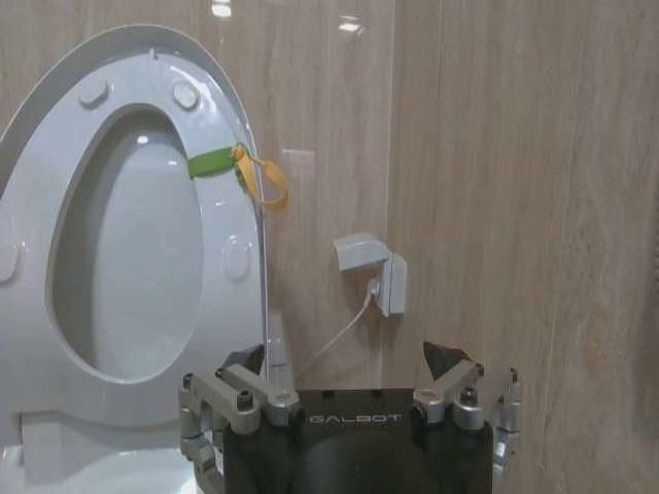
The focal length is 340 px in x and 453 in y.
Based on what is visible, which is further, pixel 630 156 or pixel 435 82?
pixel 435 82

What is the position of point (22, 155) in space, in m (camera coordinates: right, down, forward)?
(-0.435, -0.106, 0.467)

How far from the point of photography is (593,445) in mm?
300

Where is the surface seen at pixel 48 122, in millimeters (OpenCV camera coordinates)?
(-410, -145, 481)

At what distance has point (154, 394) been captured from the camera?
428 millimetres

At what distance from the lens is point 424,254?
0.65 m

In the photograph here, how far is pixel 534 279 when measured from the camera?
37.3cm

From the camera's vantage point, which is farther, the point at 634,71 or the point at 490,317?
the point at 490,317

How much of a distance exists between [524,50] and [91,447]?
662mm

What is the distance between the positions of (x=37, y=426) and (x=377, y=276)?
1.963 ft

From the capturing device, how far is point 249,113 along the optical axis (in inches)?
31.00

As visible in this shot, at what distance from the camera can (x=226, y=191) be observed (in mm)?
476

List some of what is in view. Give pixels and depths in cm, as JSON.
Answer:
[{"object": "lid", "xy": [123, 256], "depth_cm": 50.8}]

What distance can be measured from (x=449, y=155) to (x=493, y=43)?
0.15 meters

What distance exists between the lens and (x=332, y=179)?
824mm

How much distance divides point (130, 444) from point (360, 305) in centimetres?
52.9

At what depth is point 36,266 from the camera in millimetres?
437
